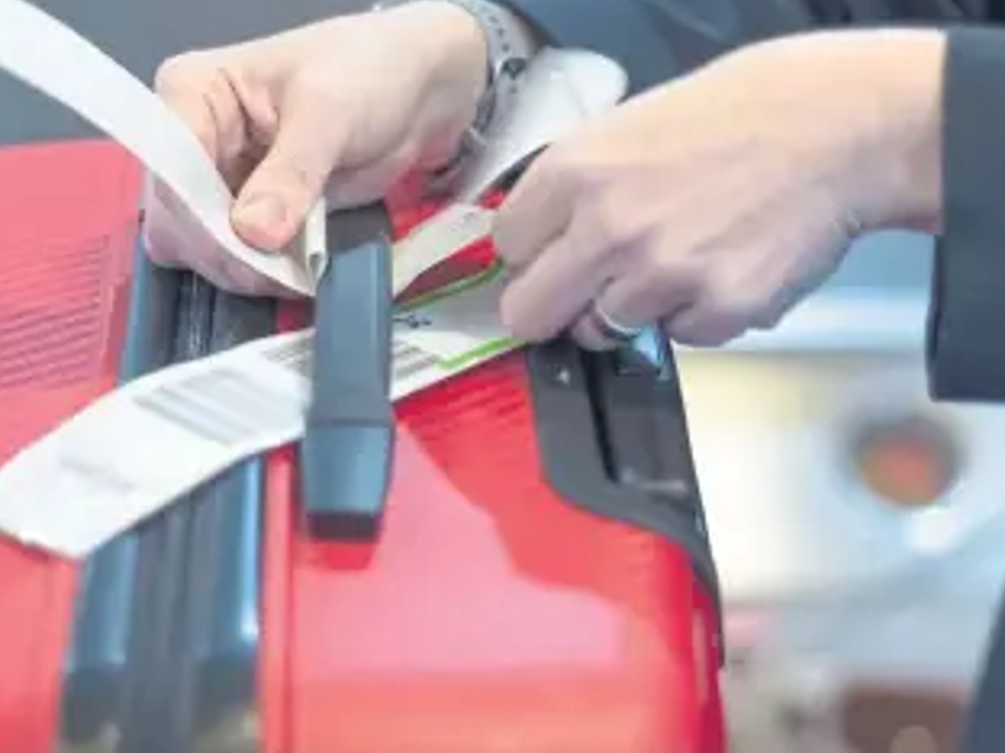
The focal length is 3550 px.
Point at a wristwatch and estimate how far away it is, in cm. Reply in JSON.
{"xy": [497, 62], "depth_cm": 158.3}
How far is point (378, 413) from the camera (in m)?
1.357
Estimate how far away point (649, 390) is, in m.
1.433
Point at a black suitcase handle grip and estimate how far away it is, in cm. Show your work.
Position in the image: (352, 381)
Edge pixels: (343, 539), (362, 207)
Size in the image = sqrt((362 - 343)^2 + (539 - 207)^2) = 333 px
True size: about 12.8 cm
Distance = focal length * true size / size in the image = 3550 * 12.8 / 333 = 136.5 cm
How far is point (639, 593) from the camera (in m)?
1.290
